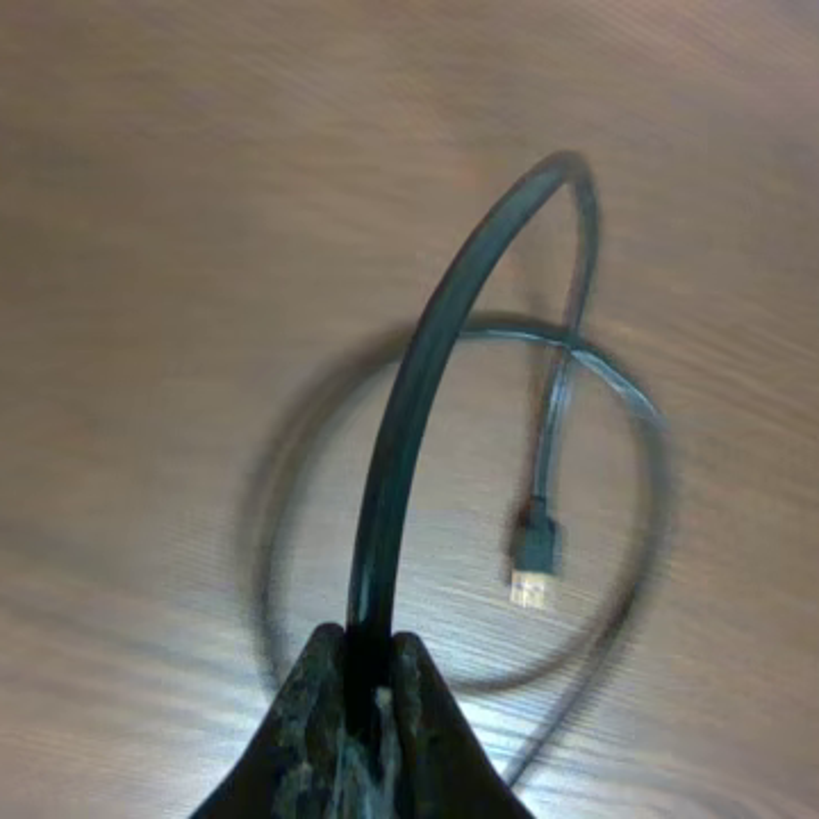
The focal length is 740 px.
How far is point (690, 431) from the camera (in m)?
0.283
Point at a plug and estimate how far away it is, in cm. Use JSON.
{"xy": [533, 535], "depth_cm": 27.3}
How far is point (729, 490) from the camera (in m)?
0.292
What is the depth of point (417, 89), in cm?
23.9
